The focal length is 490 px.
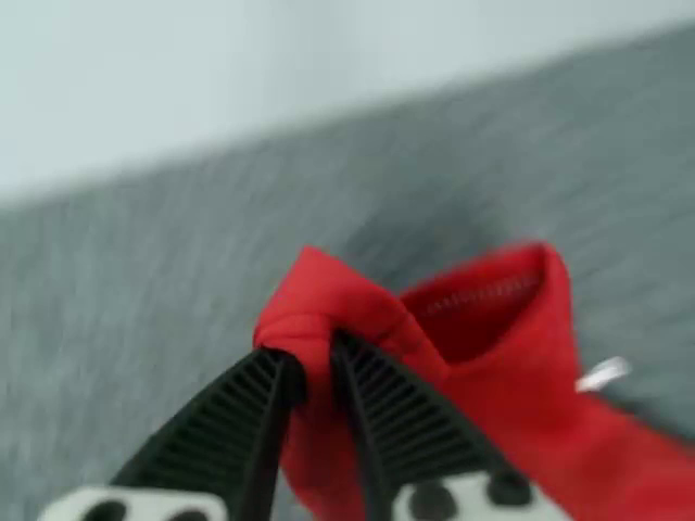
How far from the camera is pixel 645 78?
0.978 feet

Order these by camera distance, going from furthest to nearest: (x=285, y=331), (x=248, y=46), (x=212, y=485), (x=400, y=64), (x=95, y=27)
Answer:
(x=400, y=64), (x=248, y=46), (x=95, y=27), (x=285, y=331), (x=212, y=485)

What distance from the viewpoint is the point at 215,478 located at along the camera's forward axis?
0.266ft

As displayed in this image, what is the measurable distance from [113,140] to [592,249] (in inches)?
10.26

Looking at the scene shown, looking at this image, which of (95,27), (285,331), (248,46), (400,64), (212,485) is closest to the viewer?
(212,485)

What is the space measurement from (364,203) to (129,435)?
159mm

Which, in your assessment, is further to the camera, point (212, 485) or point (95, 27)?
point (95, 27)

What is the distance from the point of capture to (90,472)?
0.692 ft

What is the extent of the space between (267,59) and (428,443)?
223mm

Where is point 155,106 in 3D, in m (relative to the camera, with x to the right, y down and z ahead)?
(-0.100, -0.082, 0.259)

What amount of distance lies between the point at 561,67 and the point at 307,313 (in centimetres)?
26.3

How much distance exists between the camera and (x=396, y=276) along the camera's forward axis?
24.6cm

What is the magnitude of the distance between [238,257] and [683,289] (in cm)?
22.0

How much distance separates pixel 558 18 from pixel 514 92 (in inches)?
1.98

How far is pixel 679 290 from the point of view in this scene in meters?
0.24

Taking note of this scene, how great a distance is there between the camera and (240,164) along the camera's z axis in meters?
0.28

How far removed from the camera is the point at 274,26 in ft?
0.78

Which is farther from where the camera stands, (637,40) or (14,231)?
(637,40)

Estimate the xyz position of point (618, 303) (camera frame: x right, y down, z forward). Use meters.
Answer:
(0.130, 0.020, 0.235)

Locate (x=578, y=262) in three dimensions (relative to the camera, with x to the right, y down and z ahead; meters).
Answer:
(0.116, 0.000, 0.246)

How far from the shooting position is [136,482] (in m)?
0.08

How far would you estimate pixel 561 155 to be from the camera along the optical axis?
0.903 ft

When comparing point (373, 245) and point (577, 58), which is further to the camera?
point (577, 58)
